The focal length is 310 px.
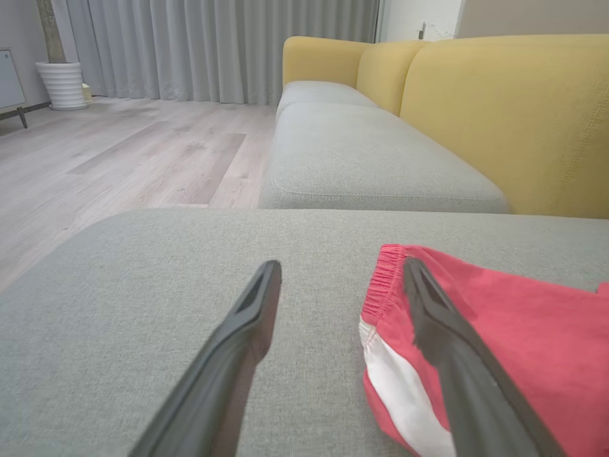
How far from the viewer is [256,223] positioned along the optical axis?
42.6cm

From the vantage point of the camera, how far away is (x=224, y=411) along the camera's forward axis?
0.205ft

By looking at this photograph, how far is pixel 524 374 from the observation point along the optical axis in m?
0.174

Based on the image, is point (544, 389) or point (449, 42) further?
point (449, 42)

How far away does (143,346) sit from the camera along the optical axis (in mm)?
246

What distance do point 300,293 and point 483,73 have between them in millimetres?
933

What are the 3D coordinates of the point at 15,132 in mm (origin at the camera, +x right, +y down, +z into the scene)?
(-1905, -630, 2189)

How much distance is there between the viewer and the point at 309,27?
3.346 m

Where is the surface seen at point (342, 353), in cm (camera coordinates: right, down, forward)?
(2.9, 9.7, 23.4)

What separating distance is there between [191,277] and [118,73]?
411.4 cm

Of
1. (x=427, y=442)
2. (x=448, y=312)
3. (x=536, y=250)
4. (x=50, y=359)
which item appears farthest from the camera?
(x=536, y=250)

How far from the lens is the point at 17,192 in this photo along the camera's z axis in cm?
138.9

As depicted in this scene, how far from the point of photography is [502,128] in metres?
0.759

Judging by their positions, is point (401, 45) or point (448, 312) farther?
point (401, 45)

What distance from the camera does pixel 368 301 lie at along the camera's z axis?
0.678 ft

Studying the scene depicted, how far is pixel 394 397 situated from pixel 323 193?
0.490m

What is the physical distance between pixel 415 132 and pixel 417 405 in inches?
43.17

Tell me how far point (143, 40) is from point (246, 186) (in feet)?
9.436

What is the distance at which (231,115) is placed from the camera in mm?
3069

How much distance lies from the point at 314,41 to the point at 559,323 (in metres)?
2.933

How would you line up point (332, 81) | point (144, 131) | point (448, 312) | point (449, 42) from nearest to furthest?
point (448, 312)
point (449, 42)
point (144, 131)
point (332, 81)

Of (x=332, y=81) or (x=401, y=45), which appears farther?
(x=332, y=81)

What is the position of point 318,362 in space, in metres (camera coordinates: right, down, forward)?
(0.011, 0.101, 0.229)
